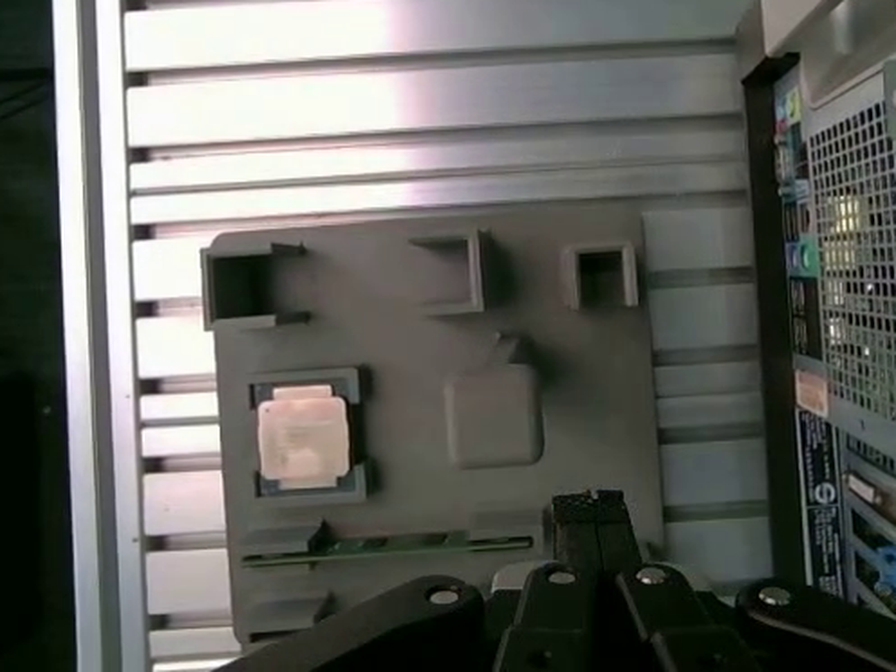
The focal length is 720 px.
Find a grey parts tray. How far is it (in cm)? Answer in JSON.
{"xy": [453, 427], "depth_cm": 22.0}
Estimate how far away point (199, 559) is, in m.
0.361
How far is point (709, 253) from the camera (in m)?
0.367
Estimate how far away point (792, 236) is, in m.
0.339
